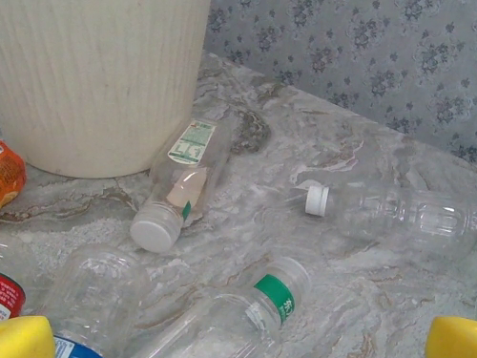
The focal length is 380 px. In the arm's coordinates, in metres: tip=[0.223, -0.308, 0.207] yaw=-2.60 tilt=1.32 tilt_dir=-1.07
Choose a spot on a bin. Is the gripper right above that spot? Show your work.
Bin: at (76, 62)
Spot straight below the gripper: below the image
Offset right in the image ≈ -0.127 m
Offset up in the image ≈ 0.254 m
Image right, in the arm's axes = (cos(yaw), sin(yaw)) = (cos(-2.60), sin(-2.60)) = (-0.857, -0.516)
Image up, in the arm's axes = (-sin(yaw), cos(yaw)) = (0.516, -0.857)
Move = offset right · image right + offset up · image up = -0.127 · (-0.857, -0.516) + 0.254 · (0.516, -0.857) = (0.240, -0.152) m
Goal = tip + move = (0.223, -0.308) + (0.240, -0.152) = (0.463, -0.460) m
Distance to move = √(0.240² + (-0.152)²) = 0.284 m
Lined up (within 0.02 m)? 0.284 ≥ 0.02, so no
